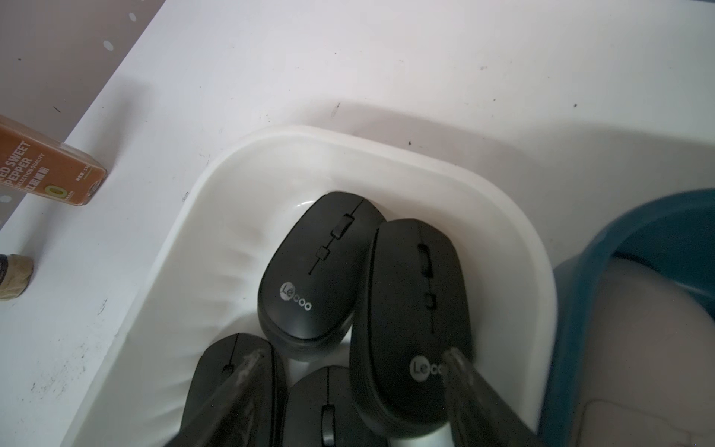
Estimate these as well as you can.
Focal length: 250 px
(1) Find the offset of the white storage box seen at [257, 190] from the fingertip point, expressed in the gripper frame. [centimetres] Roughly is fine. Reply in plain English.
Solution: 6 cm to the left, 4 cm up and 8 cm forward, relative to the hand.
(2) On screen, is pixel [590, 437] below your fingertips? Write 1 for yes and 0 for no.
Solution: 1.
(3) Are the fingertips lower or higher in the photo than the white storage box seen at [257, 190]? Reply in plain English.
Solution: The fingertips are lower in the photo.
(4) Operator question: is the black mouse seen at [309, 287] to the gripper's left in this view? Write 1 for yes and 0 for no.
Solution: 1
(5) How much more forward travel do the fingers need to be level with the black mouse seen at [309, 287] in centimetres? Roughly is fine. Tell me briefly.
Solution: Estimated 4 cm.
